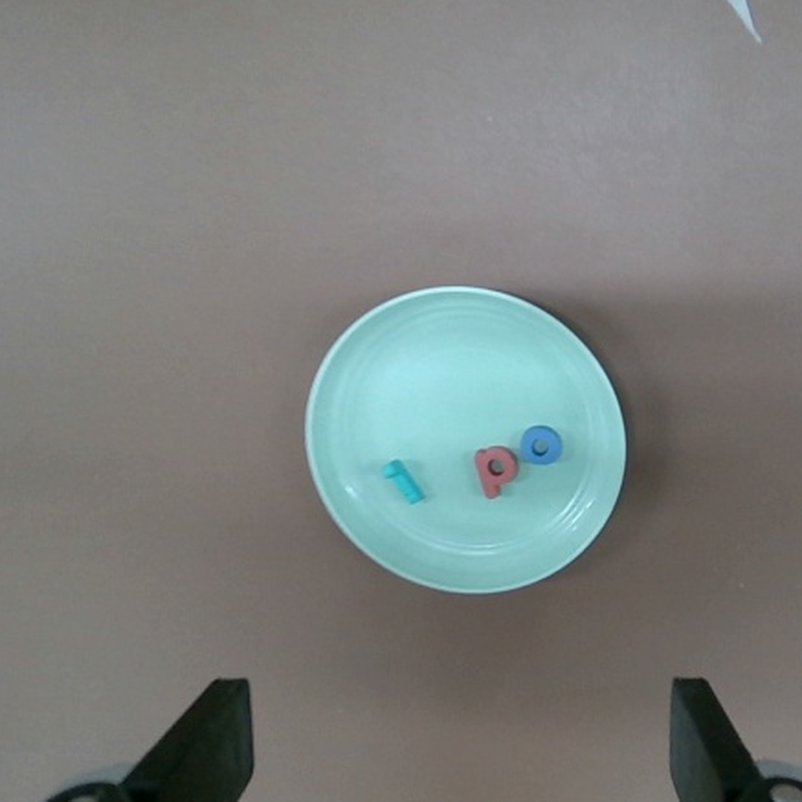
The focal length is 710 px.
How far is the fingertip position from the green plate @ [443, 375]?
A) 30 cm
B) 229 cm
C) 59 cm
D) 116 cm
A

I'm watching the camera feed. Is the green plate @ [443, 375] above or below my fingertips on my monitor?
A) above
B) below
A

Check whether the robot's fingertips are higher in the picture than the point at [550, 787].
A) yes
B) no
A

